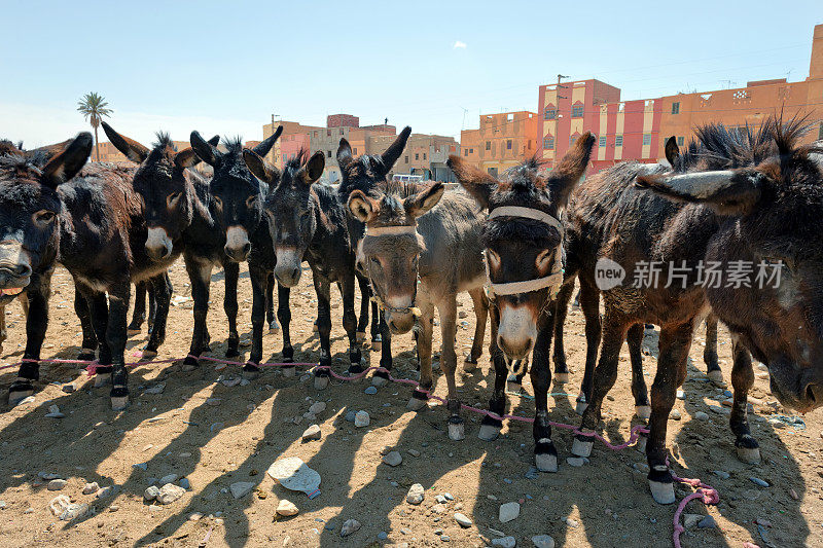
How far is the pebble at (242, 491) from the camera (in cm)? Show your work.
Opposite edges: (230, 492), (254, 484)
Physical span: about 21.0 cm
Span in the image = sqrt((254 - 230)^2 + (492 - 484)^2) = 25 px
Focal length: about 420 px
Depth = focal length * physical span / span in the image = 420 * 21.0 / 25 = 352.8 cm
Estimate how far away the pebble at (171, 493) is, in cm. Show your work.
Opposite edges: (158, 493), (185, 493)
Physical span: about 21.7 cm
Span in the image = 185 - 158 = 27 px
Depth = focal length * physical span / span in the image = 420 * 21.7 / 27 = 337.6 cm
